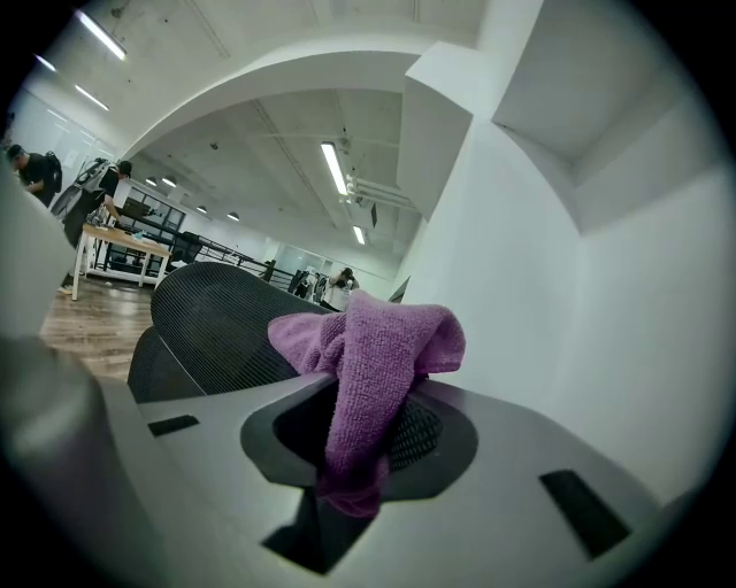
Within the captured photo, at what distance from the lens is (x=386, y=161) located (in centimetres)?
236.2

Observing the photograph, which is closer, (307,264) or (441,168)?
(441,168)

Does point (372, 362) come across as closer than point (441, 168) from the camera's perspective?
Yes

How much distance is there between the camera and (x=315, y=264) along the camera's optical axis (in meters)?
5.040

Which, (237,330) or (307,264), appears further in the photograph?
(307,264)

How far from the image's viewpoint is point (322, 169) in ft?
10.069

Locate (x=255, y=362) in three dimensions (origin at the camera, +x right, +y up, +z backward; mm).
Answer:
(-128, -88, -178)

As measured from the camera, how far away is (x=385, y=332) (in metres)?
0.075

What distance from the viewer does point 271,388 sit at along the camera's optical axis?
2.60 inches

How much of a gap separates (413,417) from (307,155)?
3901 millimetres

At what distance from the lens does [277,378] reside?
0.171 metres

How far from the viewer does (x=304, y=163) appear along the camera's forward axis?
3.022m

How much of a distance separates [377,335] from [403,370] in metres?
0.019

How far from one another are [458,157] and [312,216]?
17.373 feet

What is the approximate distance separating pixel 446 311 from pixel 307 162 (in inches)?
158.08

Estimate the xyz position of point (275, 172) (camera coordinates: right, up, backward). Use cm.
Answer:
(-203.2, 266.5, -330.3)

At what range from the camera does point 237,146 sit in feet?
8.120

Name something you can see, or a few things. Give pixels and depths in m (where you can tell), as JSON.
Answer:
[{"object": "mesh headrest", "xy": [212, 326]}, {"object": "purple cloth", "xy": [369, 369], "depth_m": 0.069}]
